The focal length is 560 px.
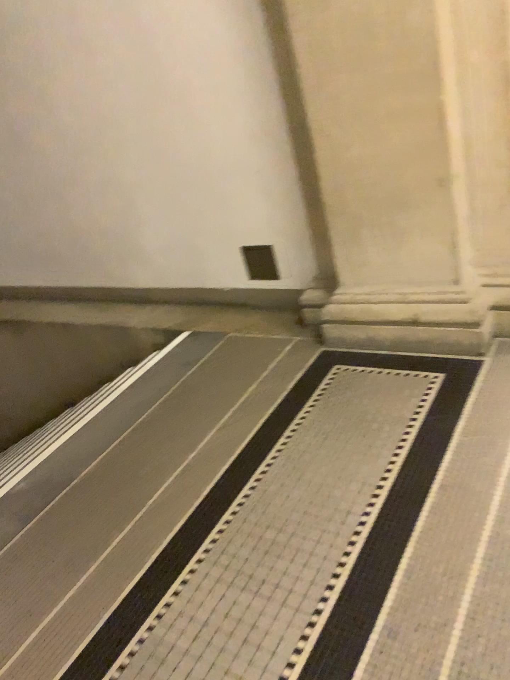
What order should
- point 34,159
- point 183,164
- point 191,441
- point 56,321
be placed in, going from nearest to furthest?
point 191,441 → point 183,164 → point 34,159 → point 56,321

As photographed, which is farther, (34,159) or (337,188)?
(34,159)

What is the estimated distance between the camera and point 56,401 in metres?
4.59

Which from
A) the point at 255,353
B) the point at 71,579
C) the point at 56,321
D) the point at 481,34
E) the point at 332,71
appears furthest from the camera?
the point at 56,321

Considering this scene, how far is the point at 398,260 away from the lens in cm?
238

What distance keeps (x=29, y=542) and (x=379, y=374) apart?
152 cm

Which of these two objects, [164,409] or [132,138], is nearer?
[164,409]

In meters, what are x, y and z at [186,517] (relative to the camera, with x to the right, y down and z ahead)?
(-0.23, 0.63, 1.92)

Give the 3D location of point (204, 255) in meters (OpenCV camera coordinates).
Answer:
(-0.29, -0.46, 3.34)

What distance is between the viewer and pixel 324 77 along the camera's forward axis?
2139mm

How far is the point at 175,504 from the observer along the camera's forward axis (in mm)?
1995

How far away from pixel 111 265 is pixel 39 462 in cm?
169

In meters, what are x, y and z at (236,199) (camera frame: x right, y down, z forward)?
(-0.09, -0.71, 3.00)

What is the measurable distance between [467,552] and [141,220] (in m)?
2.65

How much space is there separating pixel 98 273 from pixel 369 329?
219cm

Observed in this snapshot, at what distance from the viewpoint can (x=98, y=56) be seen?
2.98m

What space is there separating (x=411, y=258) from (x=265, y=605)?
1474 mm

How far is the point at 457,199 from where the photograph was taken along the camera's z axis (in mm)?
2229

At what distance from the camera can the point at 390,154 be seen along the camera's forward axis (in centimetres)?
216

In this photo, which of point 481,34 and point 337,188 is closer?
point 481,34

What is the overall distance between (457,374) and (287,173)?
126 cm

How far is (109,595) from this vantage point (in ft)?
5.64

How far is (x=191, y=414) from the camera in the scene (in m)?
2.50
